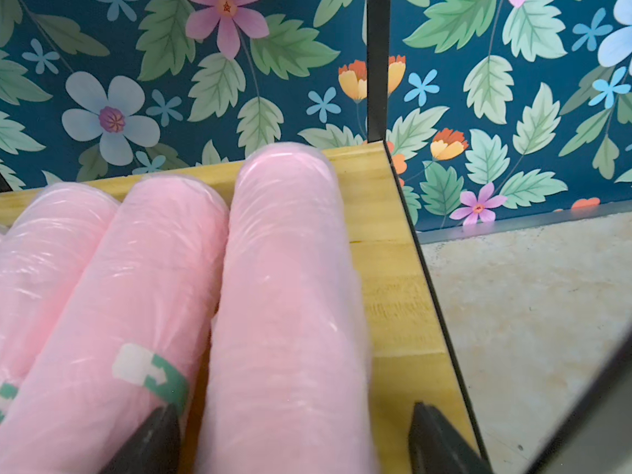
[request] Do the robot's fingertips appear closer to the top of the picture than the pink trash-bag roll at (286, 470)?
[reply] yes
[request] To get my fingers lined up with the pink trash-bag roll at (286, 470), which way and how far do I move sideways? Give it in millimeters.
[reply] left 3 millimeters
